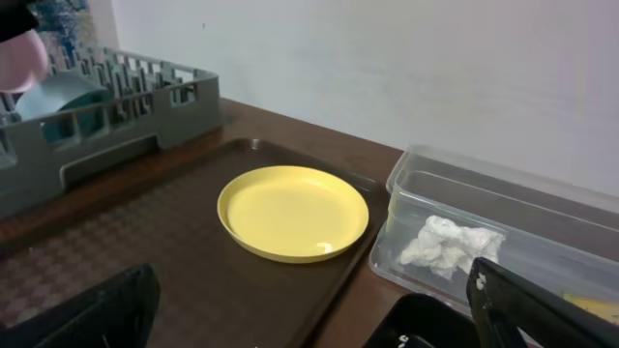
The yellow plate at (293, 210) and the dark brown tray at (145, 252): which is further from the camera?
the yellow plate
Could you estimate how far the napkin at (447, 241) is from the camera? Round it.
28 cm
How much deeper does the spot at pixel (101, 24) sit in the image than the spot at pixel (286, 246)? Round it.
53 cm
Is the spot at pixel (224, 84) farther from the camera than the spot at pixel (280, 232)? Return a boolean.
true
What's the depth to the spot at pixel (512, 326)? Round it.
7 cm
